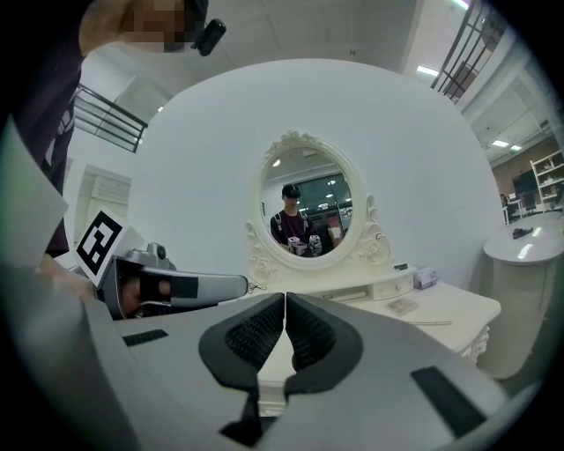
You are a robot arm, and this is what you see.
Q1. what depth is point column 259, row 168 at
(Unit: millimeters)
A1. about 663 millimeters

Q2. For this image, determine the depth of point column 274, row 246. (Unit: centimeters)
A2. about 61 centimeters

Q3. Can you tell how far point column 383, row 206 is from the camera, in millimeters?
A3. about 524 millimeters

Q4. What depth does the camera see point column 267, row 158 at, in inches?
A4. about 26 inches

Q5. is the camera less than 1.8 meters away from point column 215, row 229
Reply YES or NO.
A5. YES

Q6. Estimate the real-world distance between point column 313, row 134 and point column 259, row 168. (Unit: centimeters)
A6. about 34 centimeters

